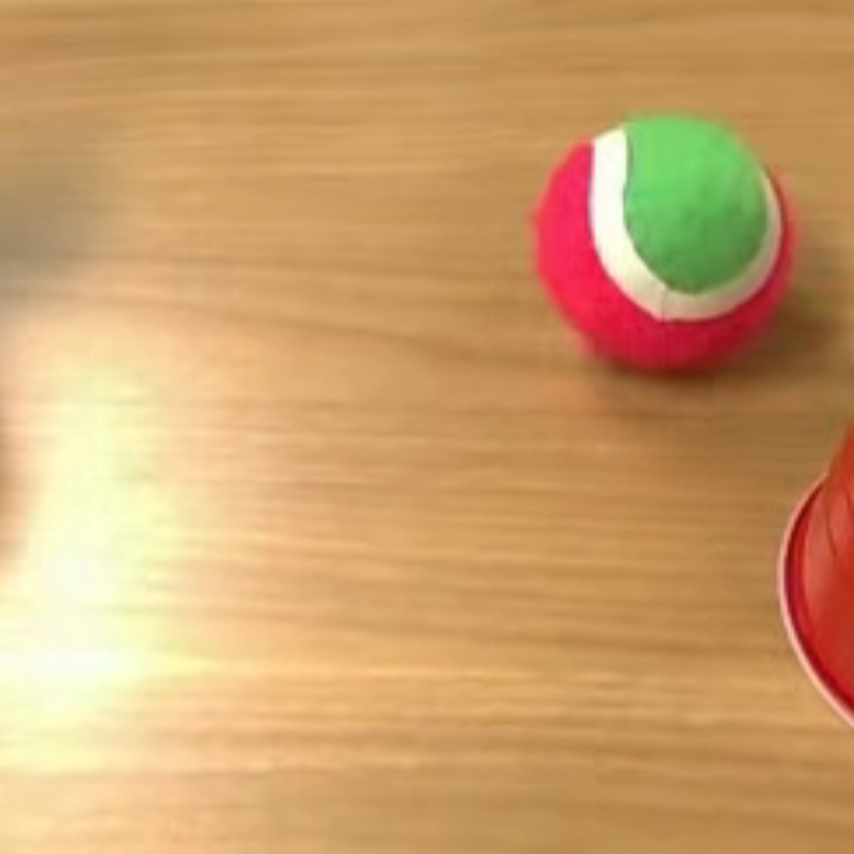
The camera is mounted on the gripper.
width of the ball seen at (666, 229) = 0.064 metres
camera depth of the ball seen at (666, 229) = 0.328 metres
